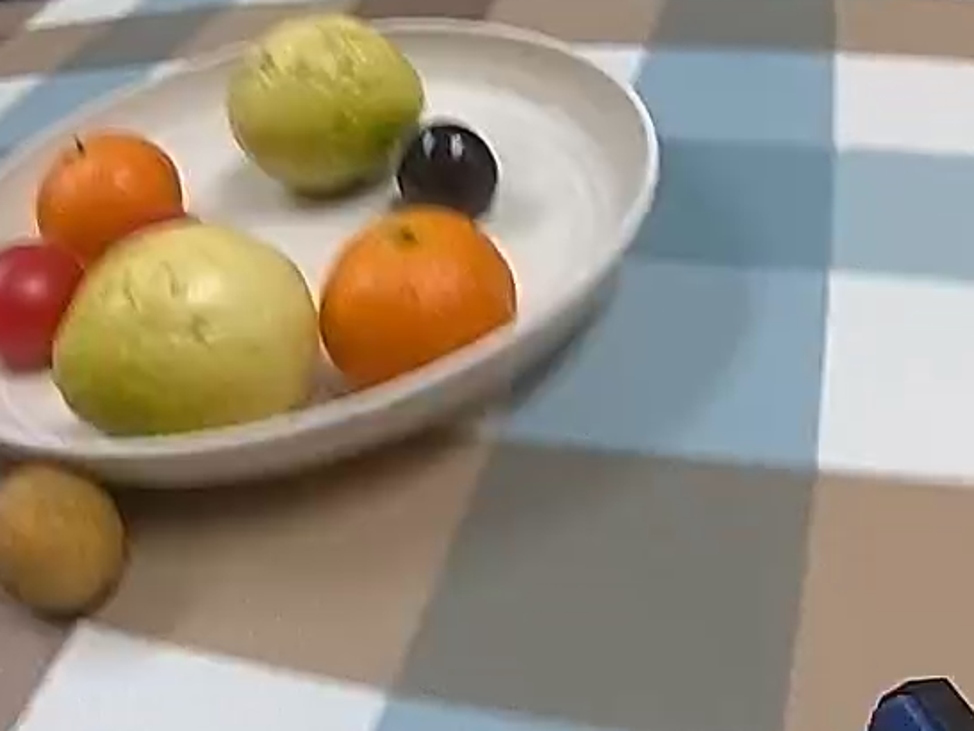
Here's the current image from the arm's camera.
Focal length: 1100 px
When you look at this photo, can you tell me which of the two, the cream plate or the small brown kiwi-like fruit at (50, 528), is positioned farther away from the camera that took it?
the cream plate
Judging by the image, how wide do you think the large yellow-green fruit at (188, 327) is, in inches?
2.0 inches
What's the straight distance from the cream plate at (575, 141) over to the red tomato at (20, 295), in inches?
6.0 inches
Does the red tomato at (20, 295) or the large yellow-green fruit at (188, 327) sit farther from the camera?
the red tomato
